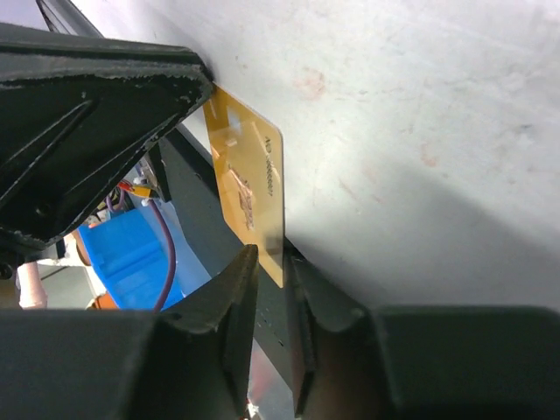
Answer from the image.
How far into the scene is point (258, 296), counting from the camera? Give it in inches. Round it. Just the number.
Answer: 8
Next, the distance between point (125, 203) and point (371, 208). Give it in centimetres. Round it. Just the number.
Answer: 71
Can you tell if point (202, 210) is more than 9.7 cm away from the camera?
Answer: yes
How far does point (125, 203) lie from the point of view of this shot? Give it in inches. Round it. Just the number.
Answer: 28
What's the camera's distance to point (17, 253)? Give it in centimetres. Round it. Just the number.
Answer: 12
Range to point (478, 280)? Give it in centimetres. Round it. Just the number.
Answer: 6
